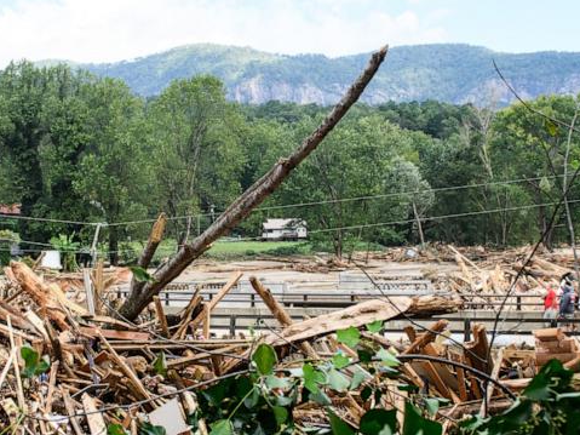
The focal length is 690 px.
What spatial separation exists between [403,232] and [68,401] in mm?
53560

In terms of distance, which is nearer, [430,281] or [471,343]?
[471,343]

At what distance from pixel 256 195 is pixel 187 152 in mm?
49321

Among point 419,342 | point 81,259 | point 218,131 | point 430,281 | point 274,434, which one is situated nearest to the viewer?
point 274,434

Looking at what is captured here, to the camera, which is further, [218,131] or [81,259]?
[218,131]

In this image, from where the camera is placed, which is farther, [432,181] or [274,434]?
[432,181]

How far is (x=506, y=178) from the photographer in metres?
51.2

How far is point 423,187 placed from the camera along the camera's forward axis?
53165 mm

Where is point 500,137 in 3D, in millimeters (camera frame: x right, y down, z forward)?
(14105, -5403, 51174)

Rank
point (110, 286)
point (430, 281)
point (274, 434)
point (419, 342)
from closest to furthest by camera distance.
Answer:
1. point (274, 434)
2. point (419, 342)
3. point (110, 286)
4. point (430, 281)

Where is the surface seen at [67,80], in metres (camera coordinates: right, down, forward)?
(-17.45, -10.83, 52.92)

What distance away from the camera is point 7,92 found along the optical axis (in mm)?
51840

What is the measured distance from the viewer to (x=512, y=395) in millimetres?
1842

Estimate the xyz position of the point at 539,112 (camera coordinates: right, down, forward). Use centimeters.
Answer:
(65, -28, 200)

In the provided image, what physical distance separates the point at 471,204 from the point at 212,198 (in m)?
19.1

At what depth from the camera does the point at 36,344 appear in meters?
5.63

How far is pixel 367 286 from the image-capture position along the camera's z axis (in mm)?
30018

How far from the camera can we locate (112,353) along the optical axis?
511cm

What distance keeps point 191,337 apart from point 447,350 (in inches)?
88.1

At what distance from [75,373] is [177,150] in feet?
156

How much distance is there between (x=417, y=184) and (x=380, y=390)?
5174 centimetres

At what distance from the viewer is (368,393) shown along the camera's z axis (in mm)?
2636

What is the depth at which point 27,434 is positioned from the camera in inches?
197
